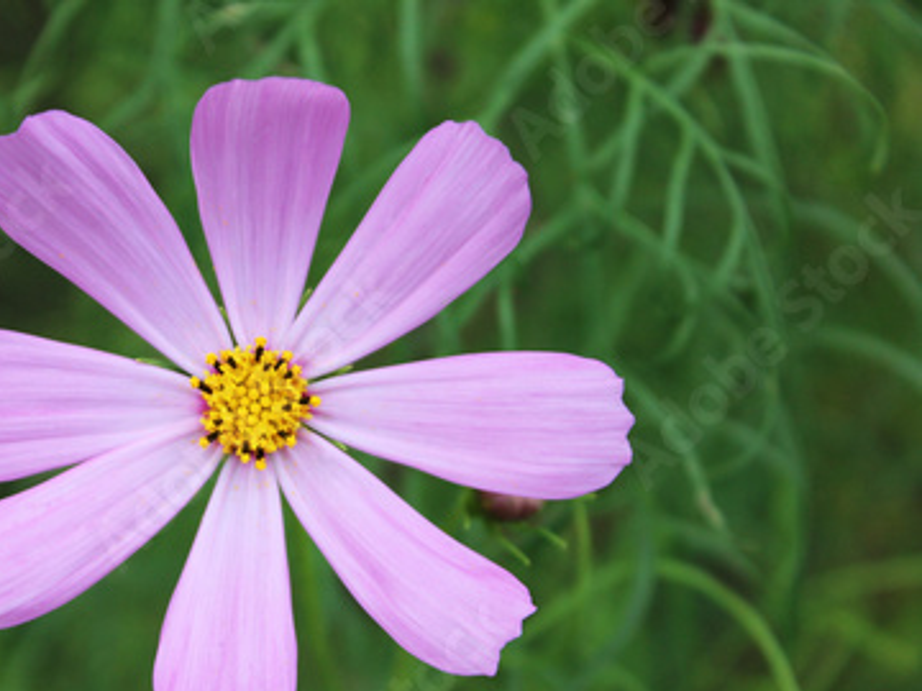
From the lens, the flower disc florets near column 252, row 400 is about 20cm away.
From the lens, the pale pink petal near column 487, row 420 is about 19cm away.
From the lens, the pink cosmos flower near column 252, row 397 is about 20cm away.
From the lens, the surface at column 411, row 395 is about 20cm away.
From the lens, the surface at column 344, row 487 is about 20cm away.
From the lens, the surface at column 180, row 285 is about 20cm away.
